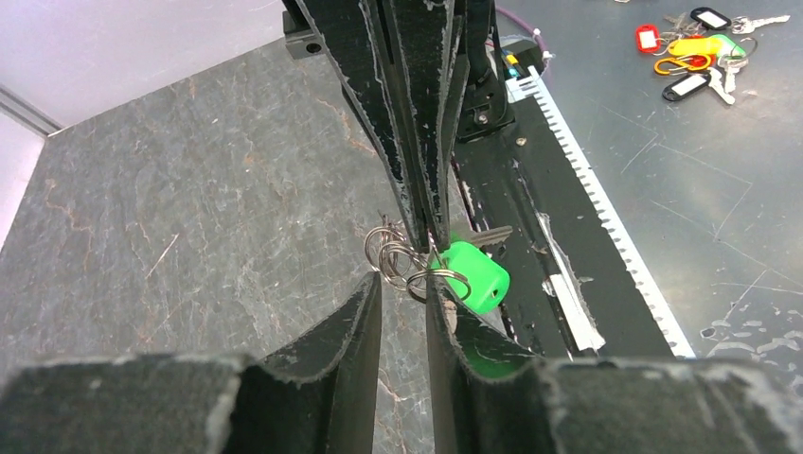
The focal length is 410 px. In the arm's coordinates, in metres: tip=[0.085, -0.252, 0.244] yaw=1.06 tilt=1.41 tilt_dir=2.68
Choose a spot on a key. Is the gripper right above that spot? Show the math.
Key: at (715, 82)
Where the gripper would land: (490, 382)
Gap right in the image ≈ 0.258 m
Gap up in the image ≈ 0.278 m
Image right, in the arm's axes = (cos(yaw), sin(yaw)) = (cos(1.06), sin(1.06)) = (0.489, 0.872)
Image up, in the arm's axes = (-sin(yaw), cos(yaw)) = (-0.872, 0.489)
Move = gap right × image right + gap up × image up = 0.258 × (0.489, 0.872) + 0.278 × (-0.872, 0.489) = (-0.116, 0.361) m
New position = tip + move = (0.085, -0.252) + (-0.116, 0.361) = (-0.031, 0.109) m
Length of the move = √((-0.116)² + 0.361²) = 0.379 m
Lined up (within 0.02 m)? 0.379 ≥ 0.02, so no
